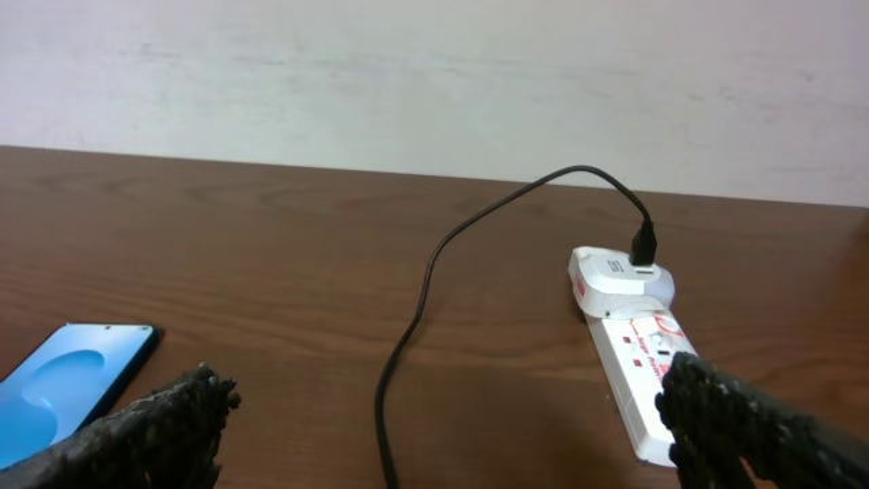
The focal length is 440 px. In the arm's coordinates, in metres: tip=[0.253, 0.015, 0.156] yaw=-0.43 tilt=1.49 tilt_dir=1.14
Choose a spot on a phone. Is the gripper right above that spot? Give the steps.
Phone: at (64, 386)
Going straight down, the gripper lands: below the image
Gap right in the image ≈ -0.231 m
Gap up in the image ≈ 0.131 m
Image right, in the arm's axes = (cos(yaw), sin(yaw)) = (cos(-0.43), sin(-0.43)) = (0.909, -0.417)
Image up, in the arm's axes = (-sin(yaw), cos(yaw)) = (0.417, 0.909)
Move = gap right × image right + gap up × image up = -0.231 × (0.909, -0.417) + 0.131 × (0.417, 0.909) = (-0.155, 0.215) m
New position = tip + move = (0.253, 0.015) + (-0.155, 0.215) = (0.098, 0.230) m
Length of the move = √((-0.155)² + 0.215²) = 0.265 m
Lined up (within 0.02 m)? 0.265 ≥ 0.02, so no
